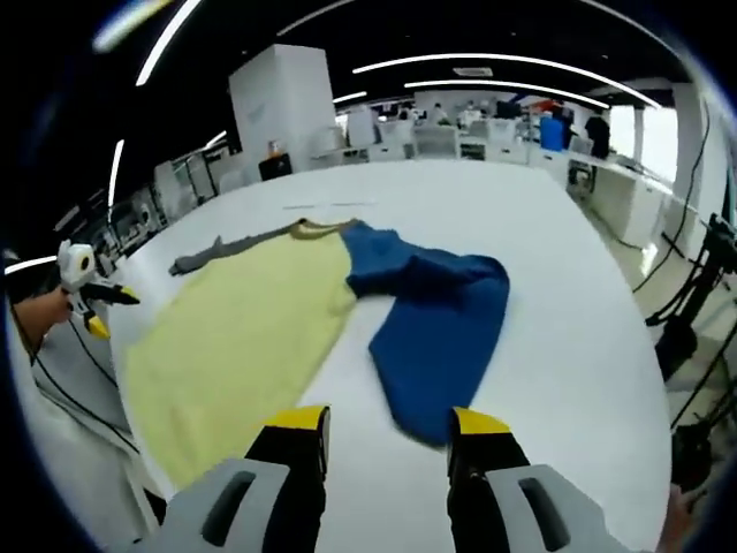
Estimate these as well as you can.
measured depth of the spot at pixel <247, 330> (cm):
23.1
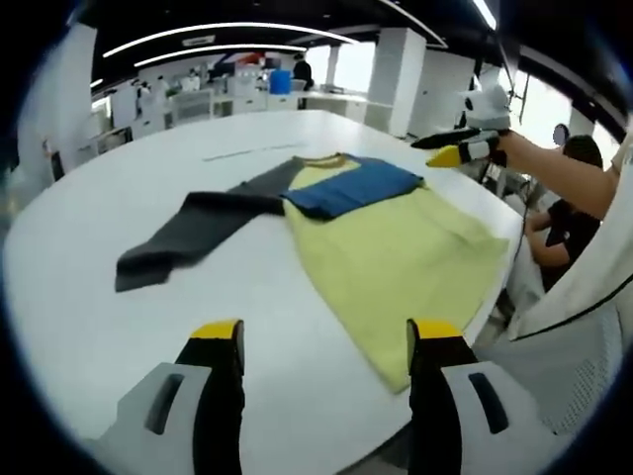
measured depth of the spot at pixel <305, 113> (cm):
96.8
